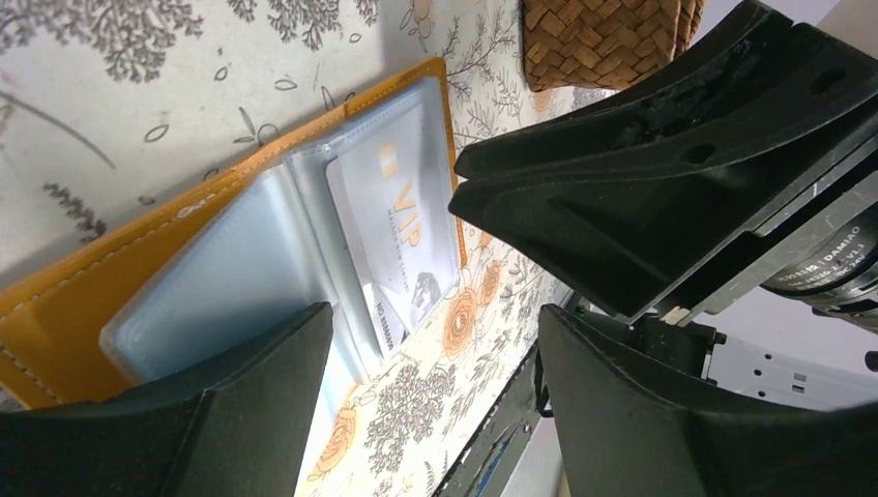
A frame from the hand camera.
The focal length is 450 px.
### Report the distance the basket at pixel (598, 41) lies ahead of the fingertips along the gripper's heading. Answer in cm.
~15.2 centimetres

### Are my fingertips within 6.3 centimetres of the orange cover at pixel (59, 304)?
No

### Say whether the basket at pixel (598, 41) is left of the gripper.
No

